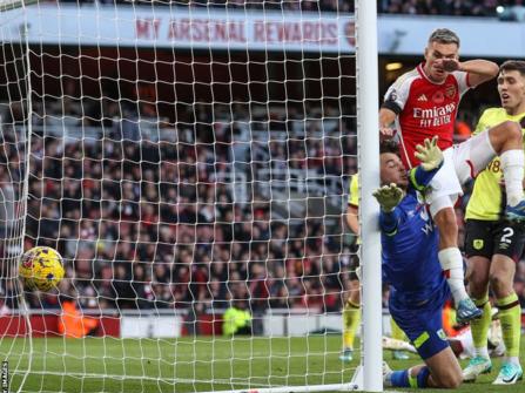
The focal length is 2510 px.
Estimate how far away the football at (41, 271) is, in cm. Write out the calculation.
Edge pixels: (18, 268), (64, 268)
Physical size: about 30.1 cm
Size in the image = 64 - 18 = 46 px
Depth = focal length * physical size / size in the image = 2510 * 30.1 / 46 = 1642.4 cm
